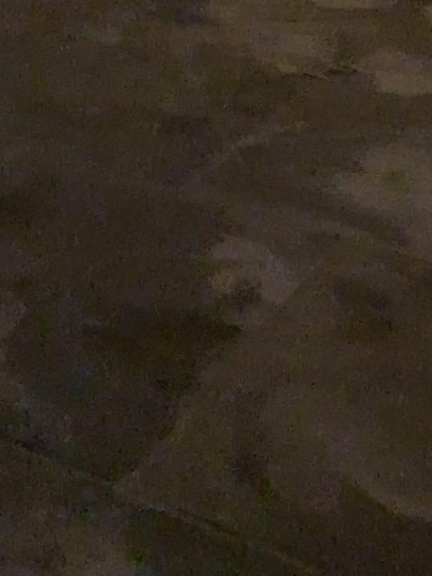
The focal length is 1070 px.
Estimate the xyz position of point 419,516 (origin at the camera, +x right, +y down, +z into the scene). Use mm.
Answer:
(366, 409, 1968)

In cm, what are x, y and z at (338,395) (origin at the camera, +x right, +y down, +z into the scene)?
(25, 22, 224)

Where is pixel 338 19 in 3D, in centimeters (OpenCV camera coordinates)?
(47, -104, 408)

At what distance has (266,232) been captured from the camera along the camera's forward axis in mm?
2770

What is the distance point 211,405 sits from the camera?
2213mm

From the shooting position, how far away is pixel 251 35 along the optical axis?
154 inches

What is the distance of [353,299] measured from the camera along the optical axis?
2.53 m

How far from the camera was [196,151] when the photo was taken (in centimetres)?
314

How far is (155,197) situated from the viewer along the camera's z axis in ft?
9.53

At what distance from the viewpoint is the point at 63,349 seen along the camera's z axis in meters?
2.35

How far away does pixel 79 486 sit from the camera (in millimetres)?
2026

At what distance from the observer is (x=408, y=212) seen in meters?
2.87
